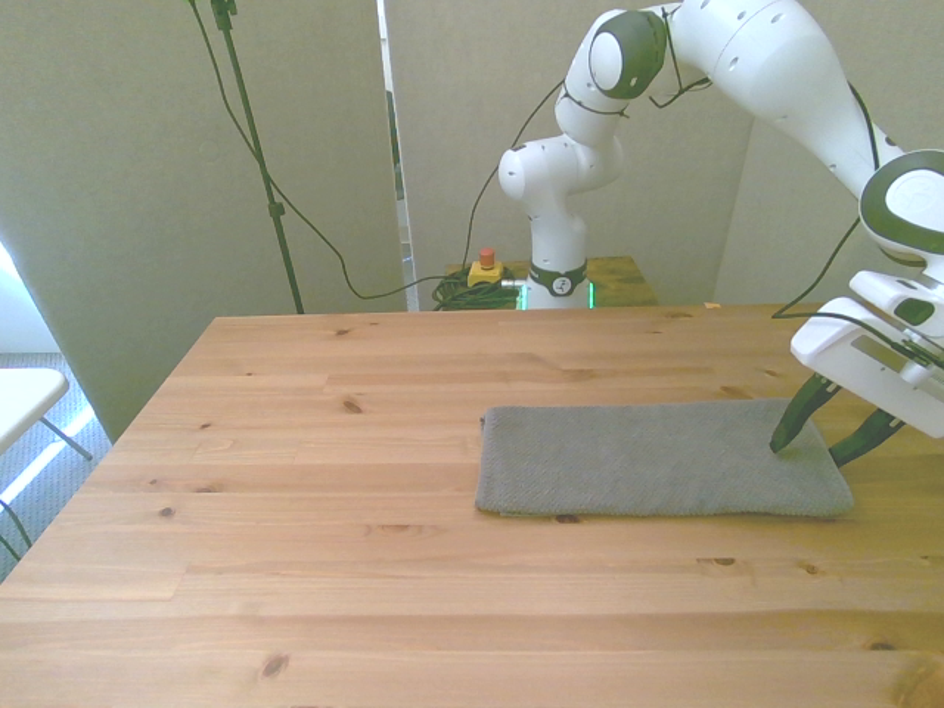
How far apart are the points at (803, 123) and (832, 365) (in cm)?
29.4
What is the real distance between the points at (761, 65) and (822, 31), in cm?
6.5
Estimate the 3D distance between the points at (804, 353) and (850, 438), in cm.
14.7
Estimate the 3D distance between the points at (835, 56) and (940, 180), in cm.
19.4
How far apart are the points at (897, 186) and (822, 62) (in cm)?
17.1
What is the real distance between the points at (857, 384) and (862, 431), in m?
0.084
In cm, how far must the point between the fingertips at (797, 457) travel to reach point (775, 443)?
4.4
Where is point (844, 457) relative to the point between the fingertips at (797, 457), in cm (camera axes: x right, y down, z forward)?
4.5, -0.2, -1.2
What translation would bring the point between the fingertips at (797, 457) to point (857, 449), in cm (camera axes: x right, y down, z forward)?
5.2, -1.4, -2.2
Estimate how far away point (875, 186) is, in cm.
55.2
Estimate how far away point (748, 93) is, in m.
0.640
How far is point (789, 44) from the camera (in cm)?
59.9
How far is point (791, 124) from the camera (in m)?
0.661
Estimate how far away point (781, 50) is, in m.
0.602
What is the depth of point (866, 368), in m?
0.559
